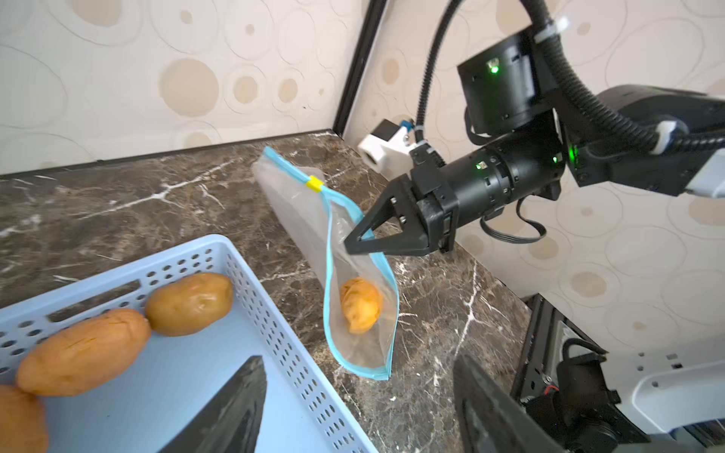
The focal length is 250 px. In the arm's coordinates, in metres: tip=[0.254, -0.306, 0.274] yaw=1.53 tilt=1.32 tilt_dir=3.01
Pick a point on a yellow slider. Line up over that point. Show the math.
Yellow slider: pixel (313, 182)
Going straight down, the gripper lands: below the picture
Error right in the picture ≈ -0.029 m
Error up in the picture ≈ 0.172 m
Picture right, in the arm's axes = (cos(yaw), sin(yaw)) = (cos(1.53), sin(1.53)) = (0.041, 0.999)
Picture up, in the arm's axes = (-sin(yaw), cos(yaw)) = (-0.999, 0.041)
Move = error right × picture right + error up × picture up = -0.029 × (0.041, 0.999) + 0.172 × (-0.999, 0.041) = (-0.173, -0.022) m
Target = tip + move = (0.254, -0.306) + (-0.173, -0.022) = (0.081, -0.328) m
Length of the move = √((-0.173)² + (-0.022)²) = 0.174 m
Lined up before the move (within 0.02 m)? 0.174 ≥ 0.02, so no
